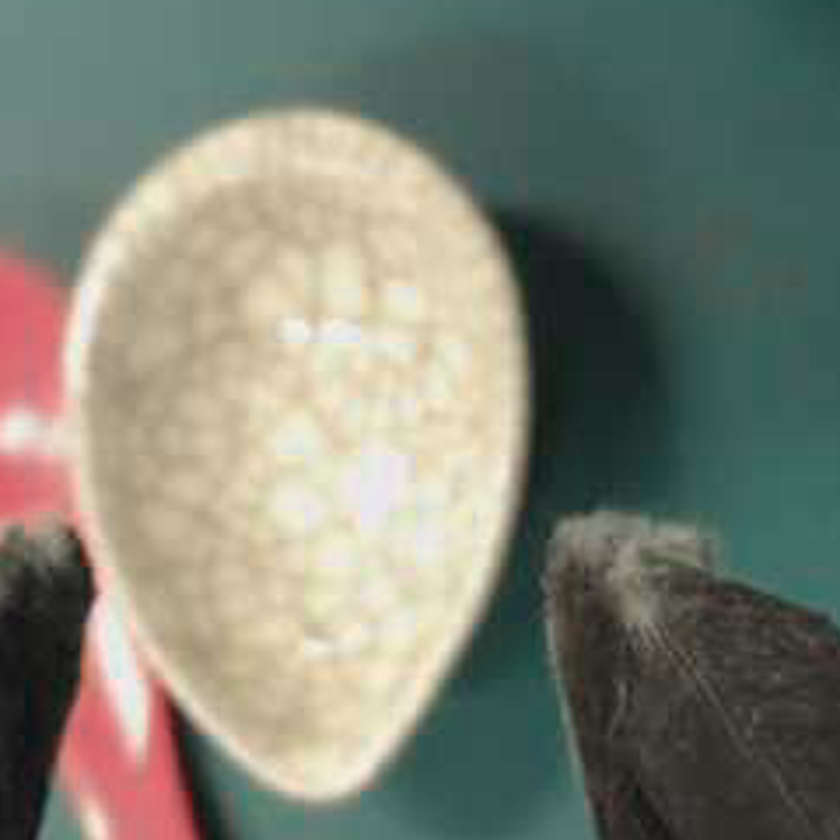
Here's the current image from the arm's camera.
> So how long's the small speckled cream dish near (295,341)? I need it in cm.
8.7 centimetres
